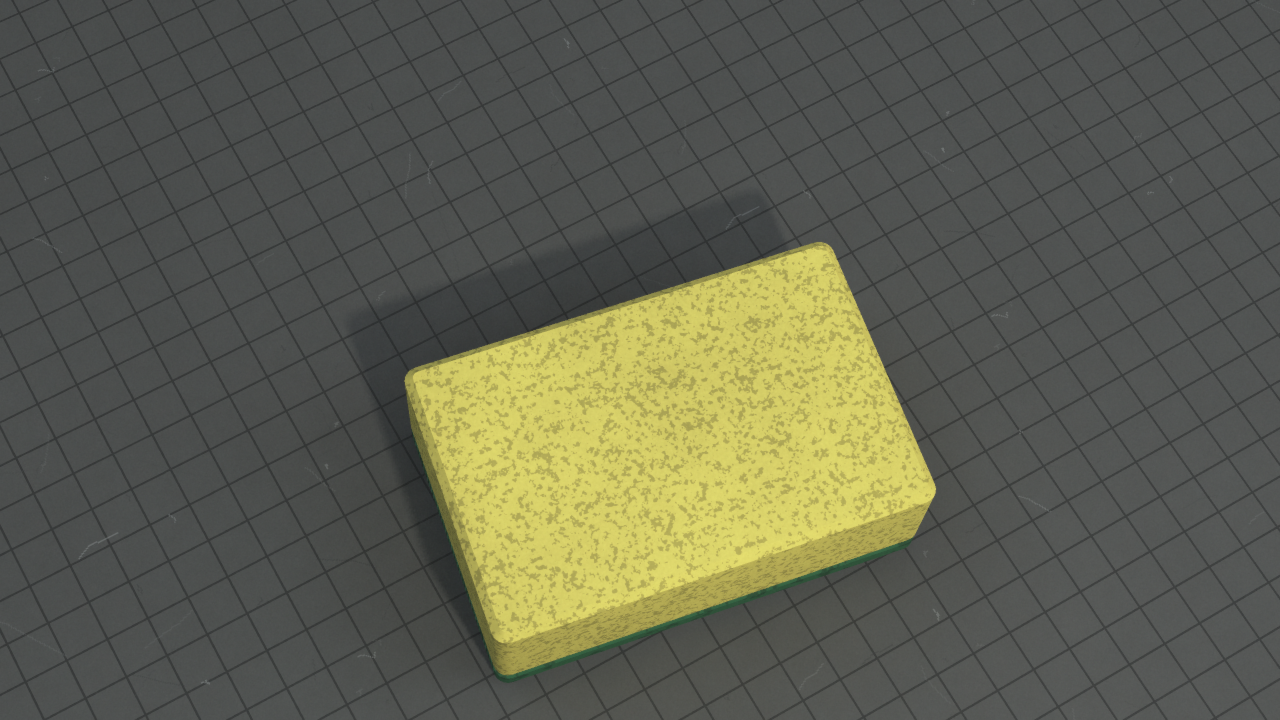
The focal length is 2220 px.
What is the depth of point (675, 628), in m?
0.532
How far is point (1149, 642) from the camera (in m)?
0.535
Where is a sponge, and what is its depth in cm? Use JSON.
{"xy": [666, 459], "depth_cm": 50.8}
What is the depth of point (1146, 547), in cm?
54.5
